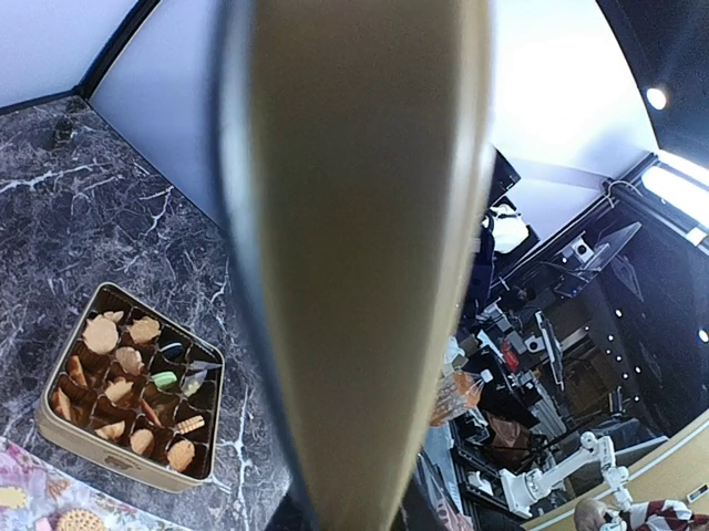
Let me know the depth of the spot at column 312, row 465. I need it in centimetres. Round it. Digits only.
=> 6
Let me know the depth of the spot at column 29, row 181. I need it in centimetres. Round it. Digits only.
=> 40
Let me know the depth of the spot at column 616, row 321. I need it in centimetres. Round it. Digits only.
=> 461
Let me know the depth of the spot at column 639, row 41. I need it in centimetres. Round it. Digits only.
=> 161
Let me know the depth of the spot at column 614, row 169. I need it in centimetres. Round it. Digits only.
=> 74
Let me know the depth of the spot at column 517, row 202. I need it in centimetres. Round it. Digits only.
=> 79
